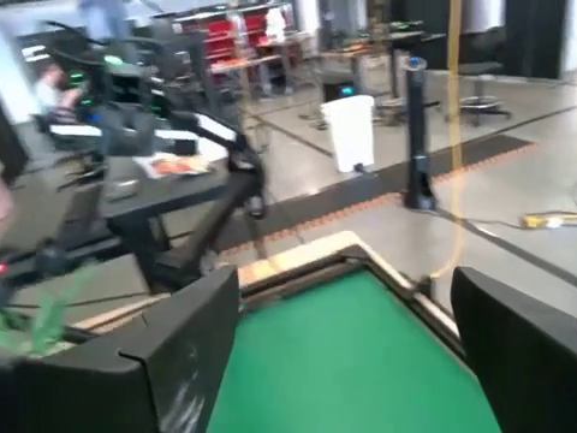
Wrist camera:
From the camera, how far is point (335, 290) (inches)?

About 32.2 inches.

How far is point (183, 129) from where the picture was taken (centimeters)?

Approximately 59.9 centimeters.

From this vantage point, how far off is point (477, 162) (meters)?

Estimated at 3.497 meters.

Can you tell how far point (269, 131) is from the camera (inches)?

Estimated at 220.4 inches.

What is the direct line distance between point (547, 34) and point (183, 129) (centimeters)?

About 579.6 centimeters.

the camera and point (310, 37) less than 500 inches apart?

Yep.

